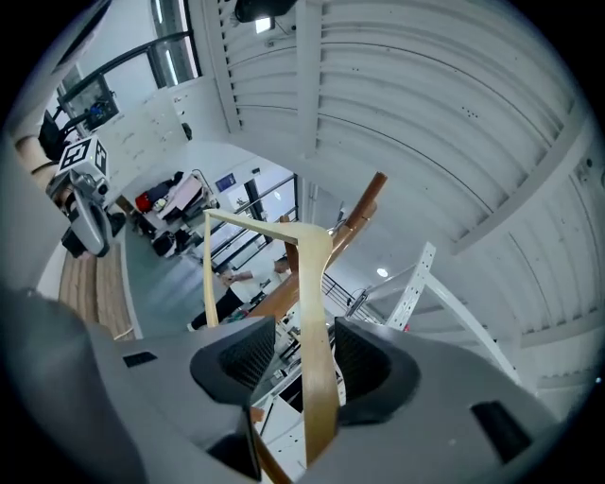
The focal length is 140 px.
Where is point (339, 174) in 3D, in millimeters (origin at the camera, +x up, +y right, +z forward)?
(839, 432, 1517)

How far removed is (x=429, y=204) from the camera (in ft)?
3.340

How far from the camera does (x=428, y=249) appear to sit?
0.437m

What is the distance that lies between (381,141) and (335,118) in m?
0.506

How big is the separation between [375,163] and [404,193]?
397 mm

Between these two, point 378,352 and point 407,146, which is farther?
point 407,146

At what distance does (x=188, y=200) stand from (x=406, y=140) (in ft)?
9.519

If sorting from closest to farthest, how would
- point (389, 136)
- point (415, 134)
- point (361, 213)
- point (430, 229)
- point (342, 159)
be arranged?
point (361, 213) < point (415, 134) < point (389, 136) < point (430, 229) < point (342, 159)

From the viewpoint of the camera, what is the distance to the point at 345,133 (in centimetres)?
116.0

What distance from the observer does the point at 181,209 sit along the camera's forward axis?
1.852 metres

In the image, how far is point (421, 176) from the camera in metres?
0.936

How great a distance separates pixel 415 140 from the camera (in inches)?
31.18

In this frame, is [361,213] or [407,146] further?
[407,146]

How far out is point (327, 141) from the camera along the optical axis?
1343mm

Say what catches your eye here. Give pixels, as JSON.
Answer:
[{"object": "hanger", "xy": [316, 320]}]

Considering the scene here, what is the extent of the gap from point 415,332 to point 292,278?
97.3 cm

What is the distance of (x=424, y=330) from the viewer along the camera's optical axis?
574 millimetres

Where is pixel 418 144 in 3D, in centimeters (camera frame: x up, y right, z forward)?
(81.5, 91.9, 79.5)
